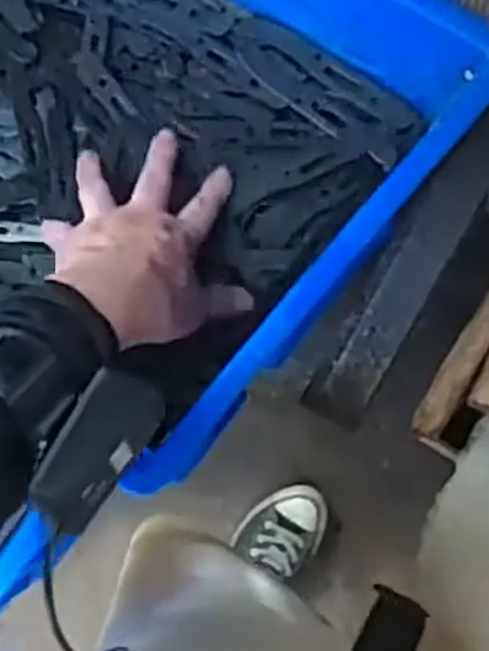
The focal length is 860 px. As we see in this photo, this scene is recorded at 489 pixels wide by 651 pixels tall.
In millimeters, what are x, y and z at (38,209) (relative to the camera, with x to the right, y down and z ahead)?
(-137, -77, 559)

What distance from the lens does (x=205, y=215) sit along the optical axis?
0.516m

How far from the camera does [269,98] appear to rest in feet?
1.847

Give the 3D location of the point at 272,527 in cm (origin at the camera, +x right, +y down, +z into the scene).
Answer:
(3.4, 26.9, 115.7)

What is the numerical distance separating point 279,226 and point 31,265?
0.160 m

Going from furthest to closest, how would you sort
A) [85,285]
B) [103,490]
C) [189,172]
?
[189,172], [85,285], [103,490]

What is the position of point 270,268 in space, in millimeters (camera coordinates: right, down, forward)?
(15, -36, 553)

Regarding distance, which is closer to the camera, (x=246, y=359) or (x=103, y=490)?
(x=103, y=490)

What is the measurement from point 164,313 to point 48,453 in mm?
120

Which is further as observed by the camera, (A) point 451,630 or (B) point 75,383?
(A) point 451,630

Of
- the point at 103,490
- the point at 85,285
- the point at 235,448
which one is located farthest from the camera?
the point at 235,448

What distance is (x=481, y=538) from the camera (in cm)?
48.9

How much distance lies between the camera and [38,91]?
569mm

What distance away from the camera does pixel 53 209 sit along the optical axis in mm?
562

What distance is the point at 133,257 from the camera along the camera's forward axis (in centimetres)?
45.0

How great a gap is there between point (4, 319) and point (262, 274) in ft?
0.692

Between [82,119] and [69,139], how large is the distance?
0.62 inches

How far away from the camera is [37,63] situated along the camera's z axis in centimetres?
57.0

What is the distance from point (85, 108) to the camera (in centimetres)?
56.3

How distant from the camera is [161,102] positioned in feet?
1.869

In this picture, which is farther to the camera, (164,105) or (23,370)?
(164,105)

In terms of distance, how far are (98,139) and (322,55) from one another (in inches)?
5.94

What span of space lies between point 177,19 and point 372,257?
0.671 ft
